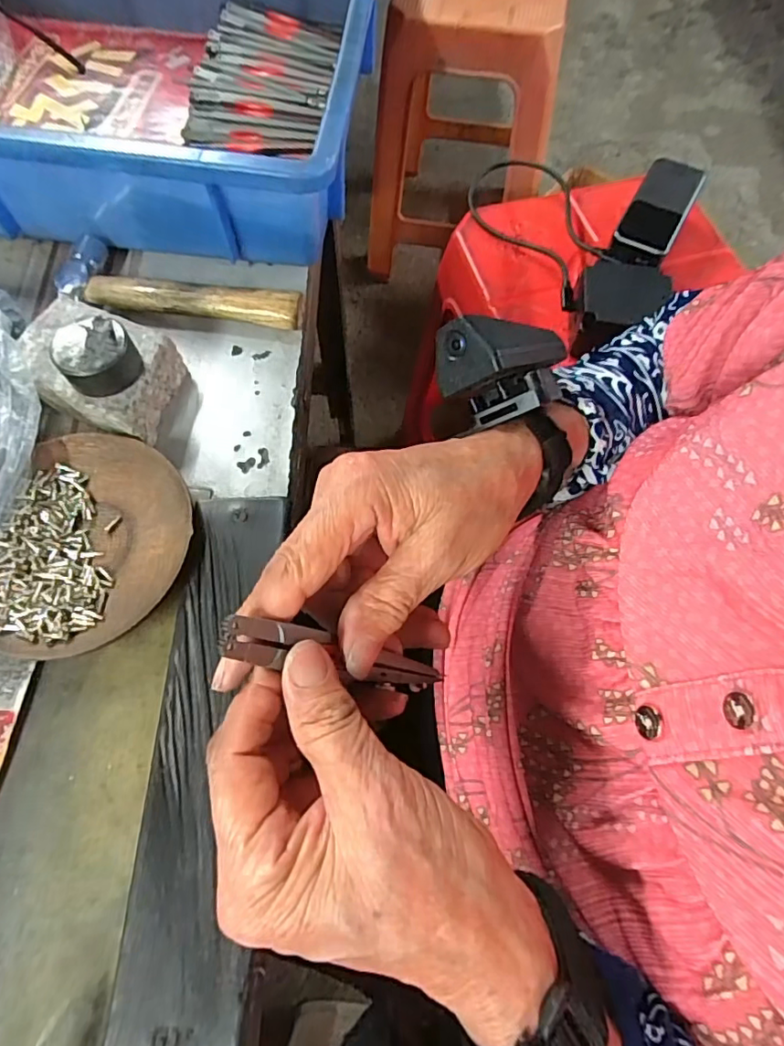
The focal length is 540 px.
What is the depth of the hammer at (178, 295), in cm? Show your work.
Edge pixels: (63, 264), (299, 327)
Actual size parallel to the image plane ≈ 15.4 cm
Size in pixels = √((299 - 63)² + (327 - 264)²) = 244 px
Depth = focal length × actual size / size in pixels = 540 × 15.4 / 244 = 34.1 cm
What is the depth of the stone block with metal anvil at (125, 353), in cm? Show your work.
Edge pixels: (23, 331), (171, 402)
Actual size parallel to the image plane ≈ 9.0 cm
Size in pixels = √((171 - 23)² + (402 - 331)²) = 164 px
Depth = focal length × actual size / size in pixels = 540 × 9.0 / 164 = 29.6 cm
